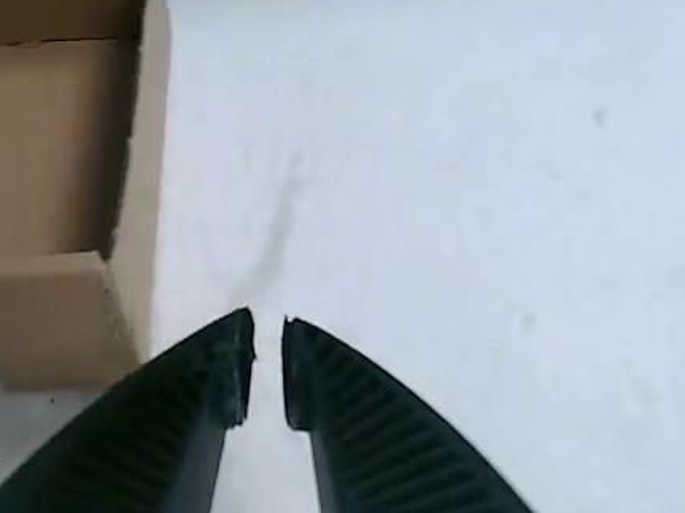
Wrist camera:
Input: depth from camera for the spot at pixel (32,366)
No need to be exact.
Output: 17 centimeters
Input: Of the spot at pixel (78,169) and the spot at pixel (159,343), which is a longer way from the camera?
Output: the spot at pixel (78,169)
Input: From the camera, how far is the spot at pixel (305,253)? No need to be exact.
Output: 22 centimeters
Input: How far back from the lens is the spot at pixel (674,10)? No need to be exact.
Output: 30 centimeters
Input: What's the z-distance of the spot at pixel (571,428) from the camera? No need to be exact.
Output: 19 centimeters
